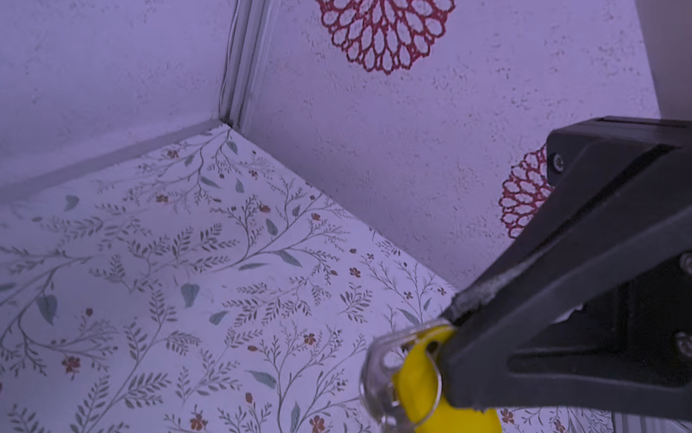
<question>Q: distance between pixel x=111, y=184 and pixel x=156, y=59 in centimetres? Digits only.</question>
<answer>17.7</answer>
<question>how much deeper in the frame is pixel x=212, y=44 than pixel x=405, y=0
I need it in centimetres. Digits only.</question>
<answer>9.3</answer>
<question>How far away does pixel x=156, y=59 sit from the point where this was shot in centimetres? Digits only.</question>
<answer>60.5</answer>
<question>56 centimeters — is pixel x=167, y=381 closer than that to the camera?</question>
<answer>yes</answer>
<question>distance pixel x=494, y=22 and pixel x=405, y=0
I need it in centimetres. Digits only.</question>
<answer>12.4</answer>
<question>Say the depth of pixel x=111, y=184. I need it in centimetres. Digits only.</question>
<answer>53.7</answer>
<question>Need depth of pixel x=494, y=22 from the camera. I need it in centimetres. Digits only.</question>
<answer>53.8</answer>
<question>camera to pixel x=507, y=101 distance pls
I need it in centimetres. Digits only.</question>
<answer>56.4</answer>
